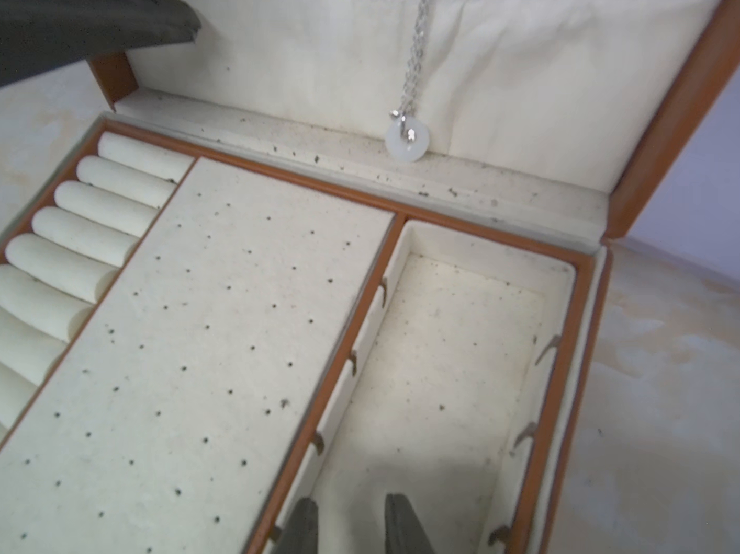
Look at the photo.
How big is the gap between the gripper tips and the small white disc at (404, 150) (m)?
Right now, the small white disc at (404, 150) is 0.113 m from the gripper tips.

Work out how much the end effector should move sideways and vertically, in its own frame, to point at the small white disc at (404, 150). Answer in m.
The sideways and vertical offset from the gripper's axis to the small white disc at (404, 150) is 0.020 m to the right and 0.077 m up.

